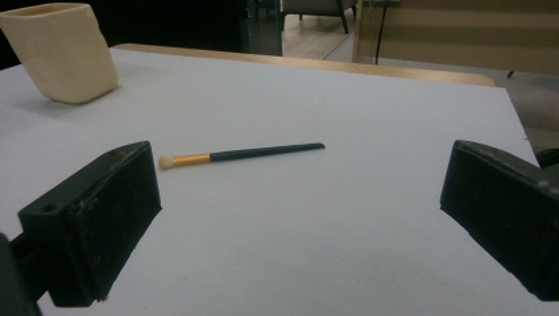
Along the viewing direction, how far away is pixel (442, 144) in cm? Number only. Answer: 26.5
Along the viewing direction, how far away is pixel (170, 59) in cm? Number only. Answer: 53.0
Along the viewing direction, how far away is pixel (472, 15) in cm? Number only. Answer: 125.6
